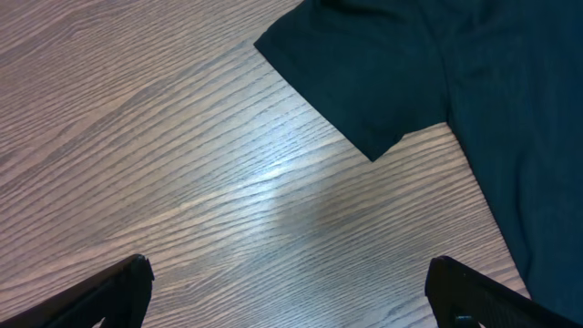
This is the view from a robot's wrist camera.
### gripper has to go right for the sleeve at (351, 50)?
Yes.

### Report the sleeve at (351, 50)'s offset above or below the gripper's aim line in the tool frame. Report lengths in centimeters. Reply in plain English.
In the end effector's frame, the vertical correction needed to align with the sleeve at (351, 50) is 5.2 cm up.

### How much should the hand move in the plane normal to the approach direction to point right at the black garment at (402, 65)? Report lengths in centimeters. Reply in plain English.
The sideways and vertical offset from the gripper's axis to the black garment at (402, 65) is 10.2 cm right and 4.1 cm up.

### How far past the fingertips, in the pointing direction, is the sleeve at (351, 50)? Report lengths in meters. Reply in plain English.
The sleeve at (351, 50) lies ahead of the gripper tips, along the gripper axis, by 0.218 m.

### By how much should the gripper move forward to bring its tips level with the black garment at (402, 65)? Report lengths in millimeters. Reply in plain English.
The forward distance from the fingertips along the gripper's pointing direction to the black garment at (402, 65) is 210 mm.

